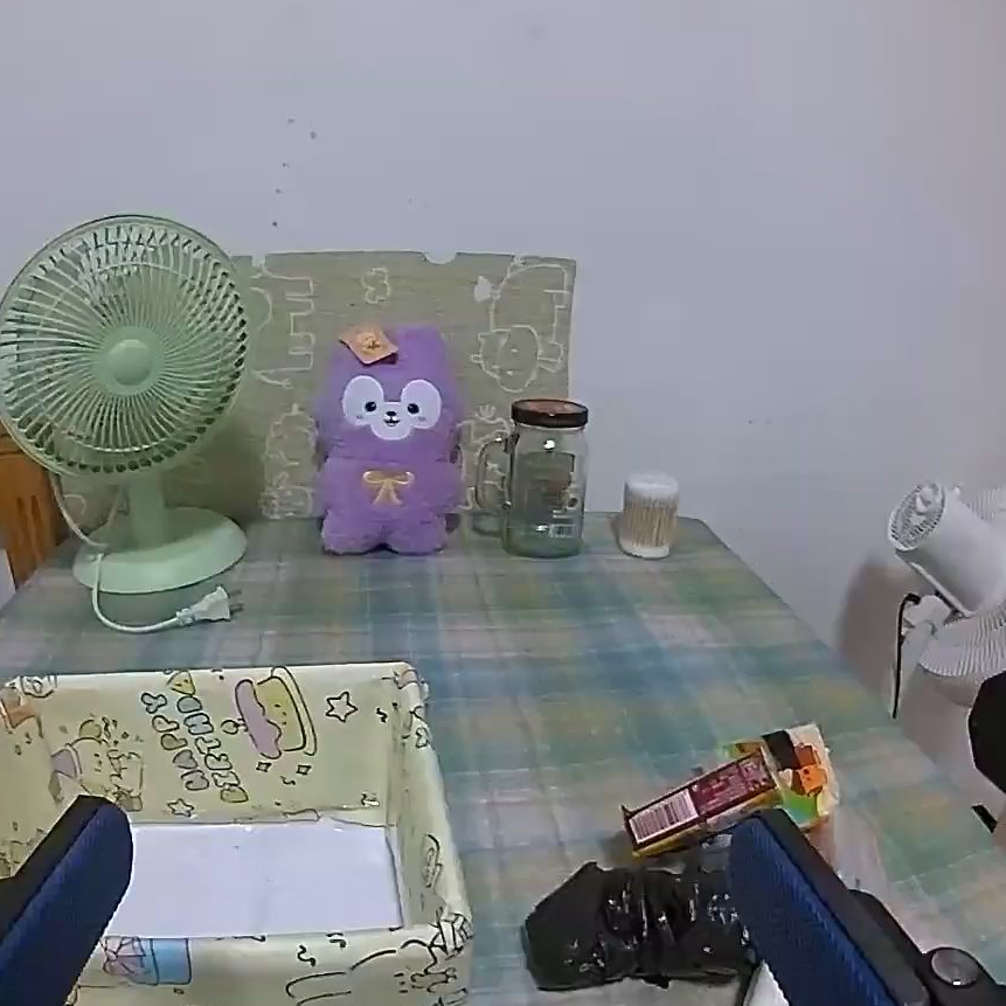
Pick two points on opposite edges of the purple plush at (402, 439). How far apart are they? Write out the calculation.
Real size ≈ 12.7 cm
Edge pixels: (320, 439), (455, 439)
Size in the image = 455 - 320 = 135 px
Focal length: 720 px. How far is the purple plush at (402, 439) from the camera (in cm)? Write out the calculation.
Depth = focal length × real size / size in the image = 720 × 12.7 / 135 = 67.7 cm
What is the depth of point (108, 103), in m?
0.552
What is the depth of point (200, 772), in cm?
32.6
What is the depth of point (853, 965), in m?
0.063
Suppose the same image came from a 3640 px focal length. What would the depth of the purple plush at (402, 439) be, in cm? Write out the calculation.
Depth = focal length × real size / size in the image = 3640 × 12.7 / 135 = 342.4 cm
